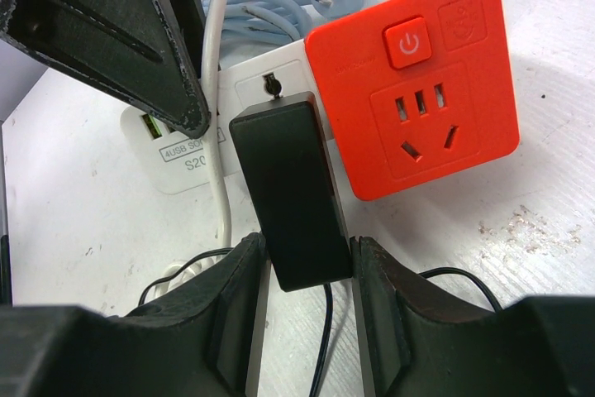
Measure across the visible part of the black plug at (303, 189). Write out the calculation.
Real span ≈ 2.9 cm
Edge pixels: (253, 202), (333, 183)
Apparent span = √((333 − 253)² + (202 − 183)²) = 82 px
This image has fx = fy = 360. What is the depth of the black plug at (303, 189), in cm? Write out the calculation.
Depth = focal length × real span / apparent span = 360 × 2.9 / 82 = 12.7 cm
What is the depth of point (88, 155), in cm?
36.5
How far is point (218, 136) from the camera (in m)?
0.172
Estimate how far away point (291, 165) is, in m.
0.125
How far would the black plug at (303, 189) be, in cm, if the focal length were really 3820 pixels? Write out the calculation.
Depth = focal length × real span / apparent span = 3820 × 2.9 / 82 = 135.1 cm
